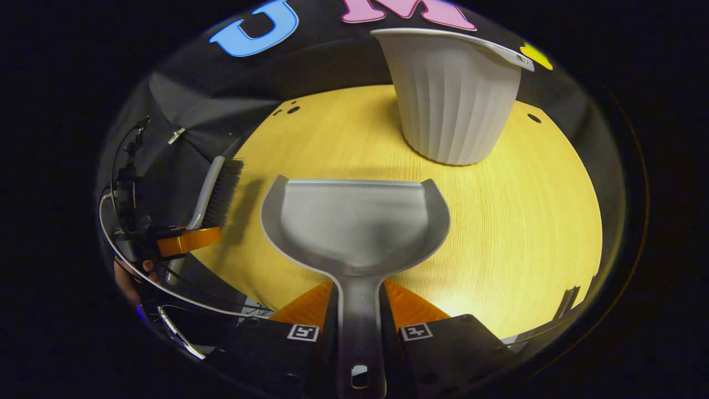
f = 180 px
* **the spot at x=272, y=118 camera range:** 21.6 inches
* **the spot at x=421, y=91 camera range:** 6.1 inches
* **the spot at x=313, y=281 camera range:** 8.9 inches
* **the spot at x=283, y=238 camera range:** 6.0 inches
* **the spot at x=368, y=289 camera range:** 4.2 inches
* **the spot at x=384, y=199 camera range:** 6.7 inches
